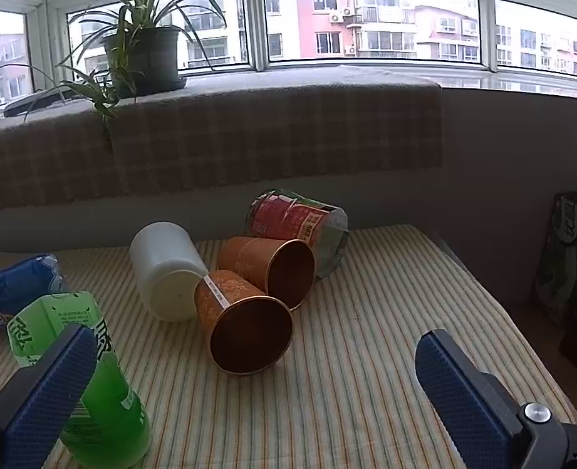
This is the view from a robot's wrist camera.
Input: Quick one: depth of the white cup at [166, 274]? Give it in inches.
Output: Looks like 13.3 inches.
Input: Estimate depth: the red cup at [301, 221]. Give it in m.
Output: Roughly 0.408 meters.
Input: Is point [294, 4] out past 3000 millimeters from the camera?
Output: no
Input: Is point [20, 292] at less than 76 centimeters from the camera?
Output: yes
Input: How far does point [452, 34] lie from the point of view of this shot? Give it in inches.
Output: About 48.7 inches.
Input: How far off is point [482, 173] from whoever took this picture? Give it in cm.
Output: Estimated at 59.1 centimeters.
